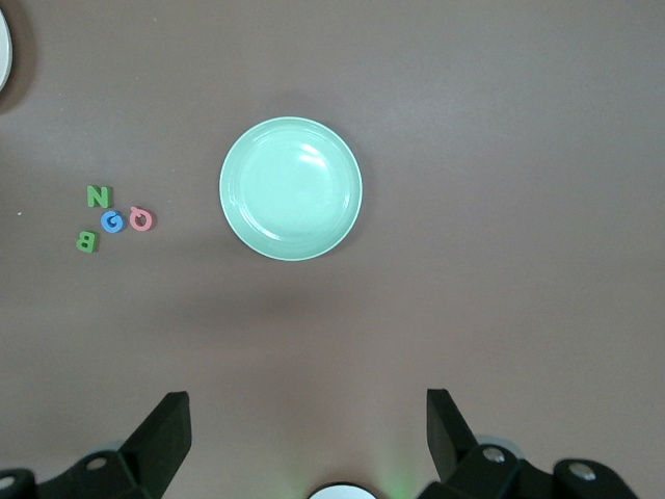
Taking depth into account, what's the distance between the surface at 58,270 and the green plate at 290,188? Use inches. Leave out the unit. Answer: 15.0
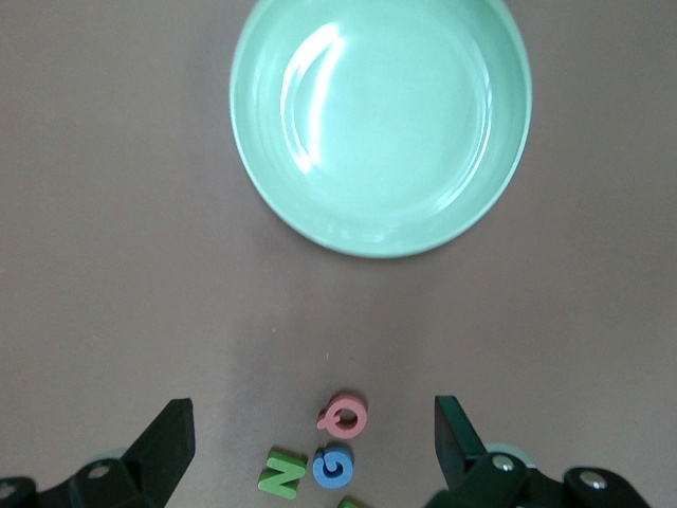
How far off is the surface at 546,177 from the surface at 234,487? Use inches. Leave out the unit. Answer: 13.4
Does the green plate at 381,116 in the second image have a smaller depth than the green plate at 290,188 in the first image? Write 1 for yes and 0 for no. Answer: 1
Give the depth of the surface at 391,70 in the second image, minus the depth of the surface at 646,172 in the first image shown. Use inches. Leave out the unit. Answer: -11.1
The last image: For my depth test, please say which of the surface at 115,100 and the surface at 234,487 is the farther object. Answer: surface at 234,487
